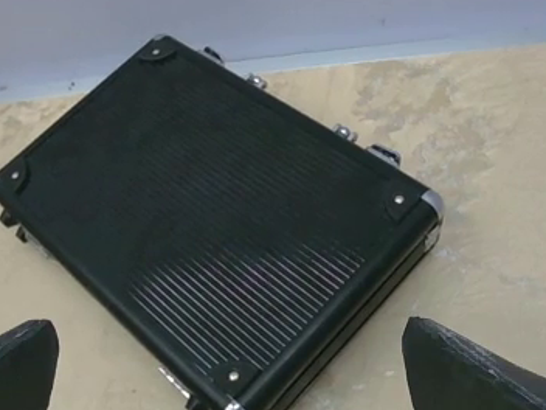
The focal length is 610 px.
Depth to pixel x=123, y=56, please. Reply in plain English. It's 61.5 cm away.
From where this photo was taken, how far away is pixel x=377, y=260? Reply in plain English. Somewhere near 39.3 cm.
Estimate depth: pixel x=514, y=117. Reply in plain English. 51.1 cm.
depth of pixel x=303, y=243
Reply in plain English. The camera is 40.7 cm from pixel x=303, y=243.
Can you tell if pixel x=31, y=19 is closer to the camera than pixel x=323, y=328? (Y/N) N.
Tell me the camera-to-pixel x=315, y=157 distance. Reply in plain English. Somewhere near 44.3 cm.
